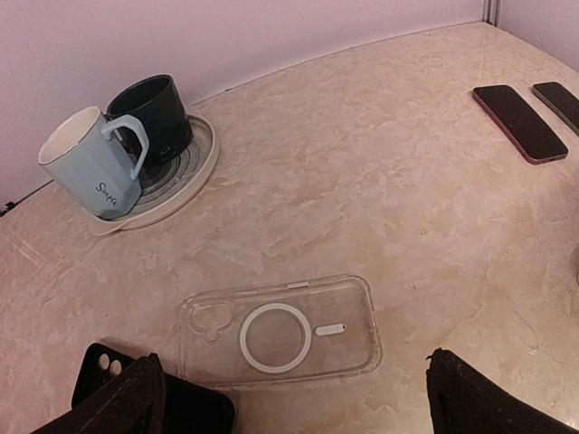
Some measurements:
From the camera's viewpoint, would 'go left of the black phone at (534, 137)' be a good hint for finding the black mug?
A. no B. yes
B.
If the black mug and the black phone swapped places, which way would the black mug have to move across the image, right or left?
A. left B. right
B.
